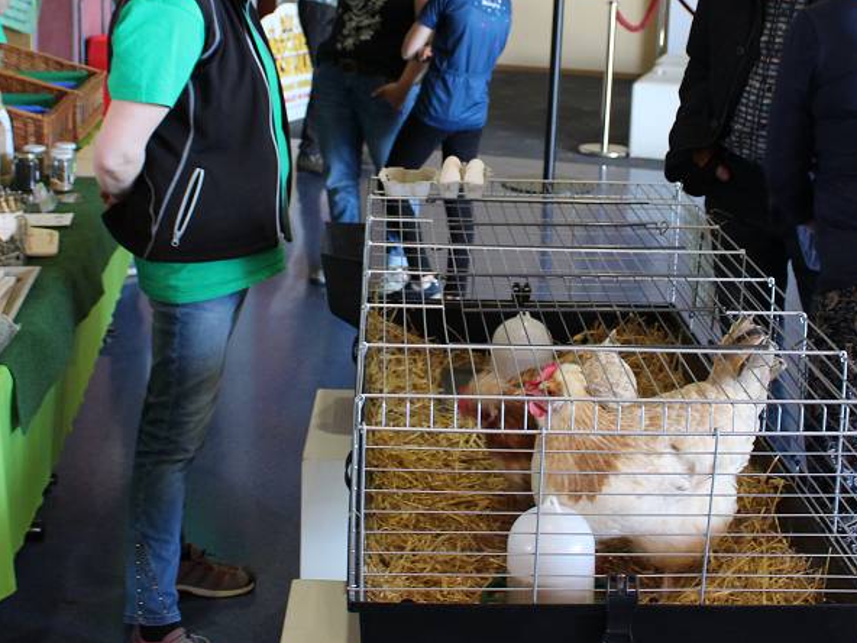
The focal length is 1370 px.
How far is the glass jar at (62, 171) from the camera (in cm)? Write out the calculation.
Edges: (63, 141), (59, 193)
Real span ≈ 12.8 cm
Apparent span = √((63 − 59)² + (193 − 141)²) = 52 px
Distance = focal length × real span ÷ apparent span = 1370 × 12.8 ÷ 52 = 337.2 cm
